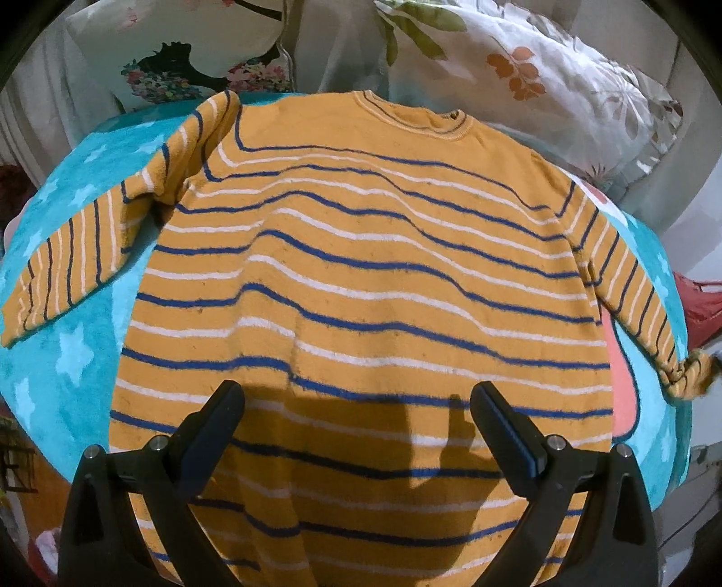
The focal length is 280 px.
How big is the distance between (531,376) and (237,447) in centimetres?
18.0

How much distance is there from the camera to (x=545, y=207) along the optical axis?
22.6cm

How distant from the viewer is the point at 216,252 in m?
0.172

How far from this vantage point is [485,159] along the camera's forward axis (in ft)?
0.841

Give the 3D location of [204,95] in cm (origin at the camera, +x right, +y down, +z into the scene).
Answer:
(-22.5, -30.5, 27.8)

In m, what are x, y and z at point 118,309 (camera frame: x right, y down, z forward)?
(-0.182, 0.005, 0.153)

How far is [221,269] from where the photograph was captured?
16.6 cm

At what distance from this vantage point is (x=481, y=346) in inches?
6.19

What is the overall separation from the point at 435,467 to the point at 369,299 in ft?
0.340

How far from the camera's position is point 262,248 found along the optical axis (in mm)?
154

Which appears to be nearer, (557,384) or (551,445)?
(551,445)

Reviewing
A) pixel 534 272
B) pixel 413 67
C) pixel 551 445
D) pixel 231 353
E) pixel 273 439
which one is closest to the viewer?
pixel 551 445

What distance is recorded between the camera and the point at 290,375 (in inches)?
5.25

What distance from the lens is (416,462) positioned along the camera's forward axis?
0.397 feet

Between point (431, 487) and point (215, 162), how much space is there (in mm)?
302

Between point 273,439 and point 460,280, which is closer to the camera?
point 273,439

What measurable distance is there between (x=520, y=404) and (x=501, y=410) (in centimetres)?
7.8

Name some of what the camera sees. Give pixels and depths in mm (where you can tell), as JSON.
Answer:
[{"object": "yellow striped sweater", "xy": [362, 281], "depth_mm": 172}, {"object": "turquoise star-print blanket", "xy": [85, 324]}]
